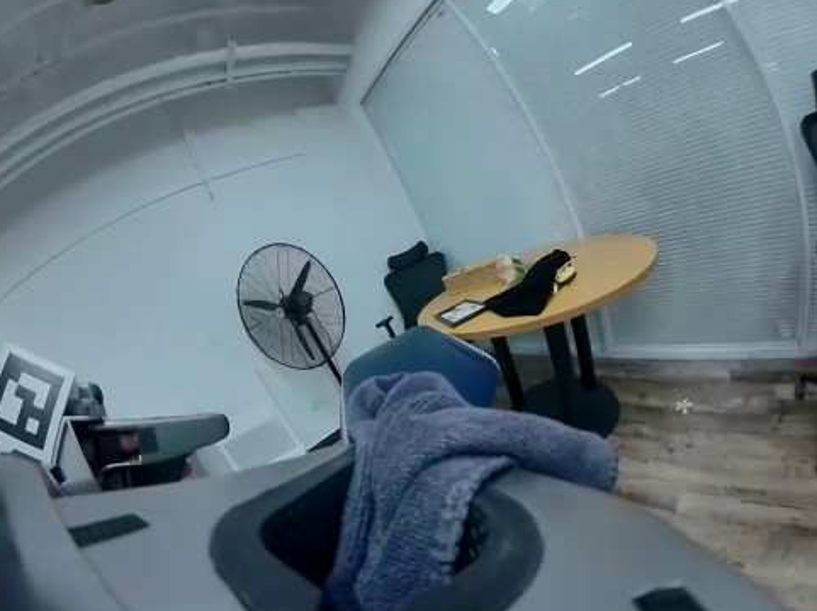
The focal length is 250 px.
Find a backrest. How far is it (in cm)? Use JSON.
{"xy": [415, 279], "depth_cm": 194.6}
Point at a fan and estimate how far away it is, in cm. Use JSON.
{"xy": [287, 294], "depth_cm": 140.3}
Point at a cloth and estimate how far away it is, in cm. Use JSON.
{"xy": [525, 297], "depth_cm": 65.2}
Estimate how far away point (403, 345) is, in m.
0.684
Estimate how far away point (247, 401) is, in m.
1.040
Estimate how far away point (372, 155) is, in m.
1.957
